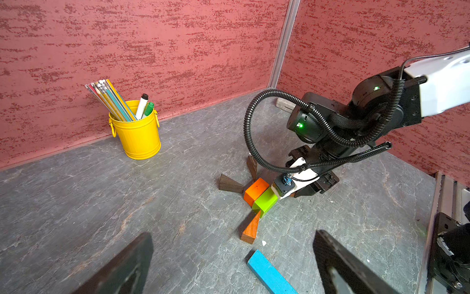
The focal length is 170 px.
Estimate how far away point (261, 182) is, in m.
0.406
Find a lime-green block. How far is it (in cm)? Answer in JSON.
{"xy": [266, 200], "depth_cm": 37.3}
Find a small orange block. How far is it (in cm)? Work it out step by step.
Location: (253, 192)
Opposite edges: (246, 201), (264, 180)
Size in the image = sqrt((264 - 246)**2 + (201 - 180)**2) = 28 px
True size ~ 6.5 cm
Depth = focal length * true size / size in the image = 170 * 6.5 / 28 = 39.5 cm
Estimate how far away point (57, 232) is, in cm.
30.3
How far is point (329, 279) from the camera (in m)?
0.082
